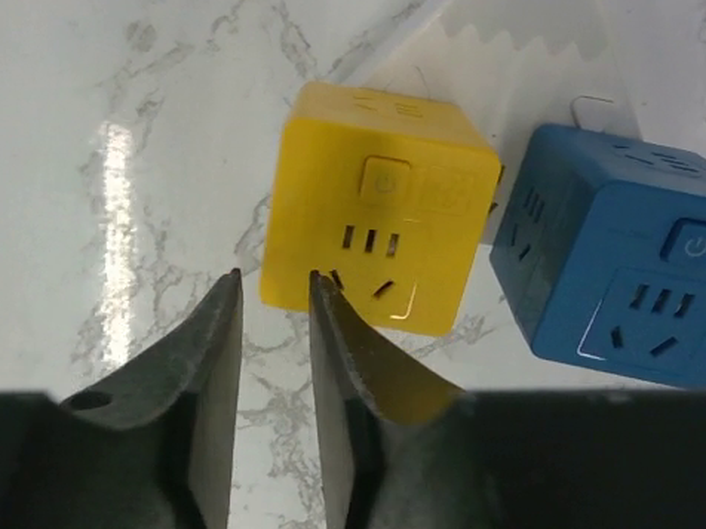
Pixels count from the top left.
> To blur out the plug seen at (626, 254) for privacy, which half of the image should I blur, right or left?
Right
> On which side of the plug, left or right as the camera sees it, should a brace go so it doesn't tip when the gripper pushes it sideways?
Right
